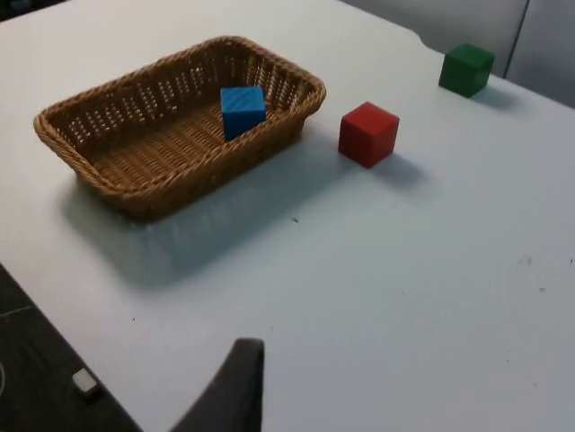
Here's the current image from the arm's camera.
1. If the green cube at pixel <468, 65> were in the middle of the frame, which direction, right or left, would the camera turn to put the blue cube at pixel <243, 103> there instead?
left
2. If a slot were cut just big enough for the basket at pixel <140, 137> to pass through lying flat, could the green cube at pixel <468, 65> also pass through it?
yes
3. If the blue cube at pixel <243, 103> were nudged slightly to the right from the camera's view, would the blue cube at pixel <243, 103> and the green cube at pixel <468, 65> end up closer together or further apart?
closer together
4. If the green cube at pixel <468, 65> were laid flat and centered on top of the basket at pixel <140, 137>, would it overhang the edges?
no
